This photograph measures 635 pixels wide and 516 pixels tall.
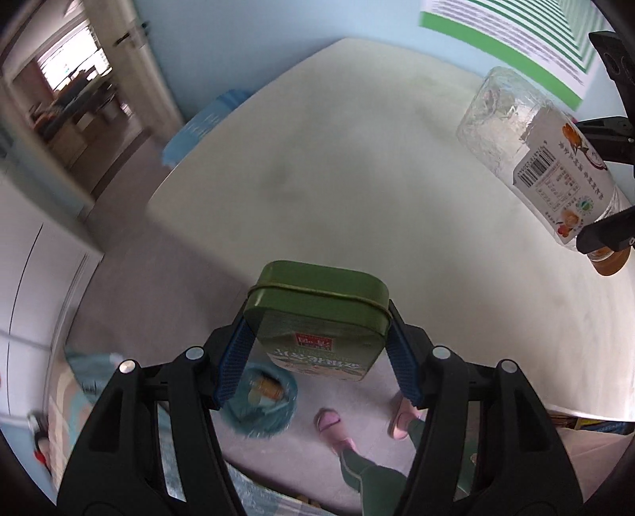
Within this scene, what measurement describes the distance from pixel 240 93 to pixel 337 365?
3.602 ft

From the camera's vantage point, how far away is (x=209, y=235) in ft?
0.865

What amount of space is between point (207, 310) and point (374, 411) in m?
0.787

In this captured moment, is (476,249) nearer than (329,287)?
No

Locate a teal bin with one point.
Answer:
(264, 401)

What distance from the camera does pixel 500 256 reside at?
0.229 m

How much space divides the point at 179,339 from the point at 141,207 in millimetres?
823

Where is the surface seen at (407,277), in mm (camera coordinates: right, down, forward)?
(89, 22, 231)

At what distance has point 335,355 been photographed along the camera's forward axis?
10.9 cm

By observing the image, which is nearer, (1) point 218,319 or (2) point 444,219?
(2) point 444,219

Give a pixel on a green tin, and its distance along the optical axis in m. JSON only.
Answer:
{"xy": [318, 302], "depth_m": 0.092}

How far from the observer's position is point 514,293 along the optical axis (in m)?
0.211

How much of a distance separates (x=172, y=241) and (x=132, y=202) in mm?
494

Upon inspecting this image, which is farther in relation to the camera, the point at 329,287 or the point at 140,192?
the point at 140,192

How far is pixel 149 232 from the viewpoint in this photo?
1.076m

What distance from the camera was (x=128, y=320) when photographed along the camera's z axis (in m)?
0.889

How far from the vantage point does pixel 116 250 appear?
103.6 centimetres

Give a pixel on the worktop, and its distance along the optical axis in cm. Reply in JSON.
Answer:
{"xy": [357, 159], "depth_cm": 29.3}

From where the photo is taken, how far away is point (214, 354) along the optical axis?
0.078 m

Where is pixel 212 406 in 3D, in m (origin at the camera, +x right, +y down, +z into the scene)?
(-0.035, 0.050, 0.063)
